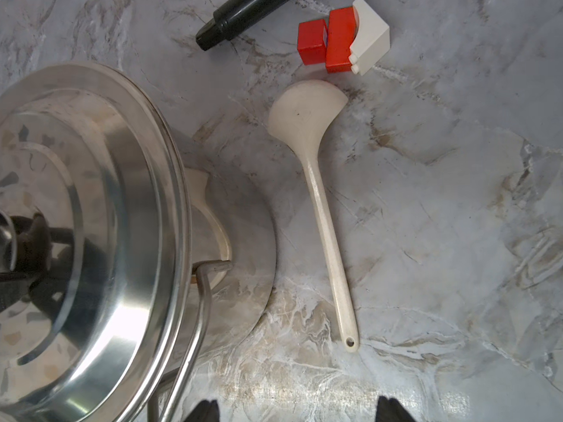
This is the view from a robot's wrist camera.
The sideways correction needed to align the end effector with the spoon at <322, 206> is 21 millimeters to the right.
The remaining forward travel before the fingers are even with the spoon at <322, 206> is 232 millimeters.
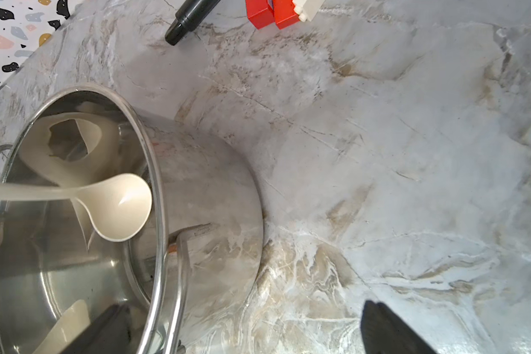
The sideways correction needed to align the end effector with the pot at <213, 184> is 33 millimeters to the left.
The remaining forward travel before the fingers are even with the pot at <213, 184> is 157 millimeters.
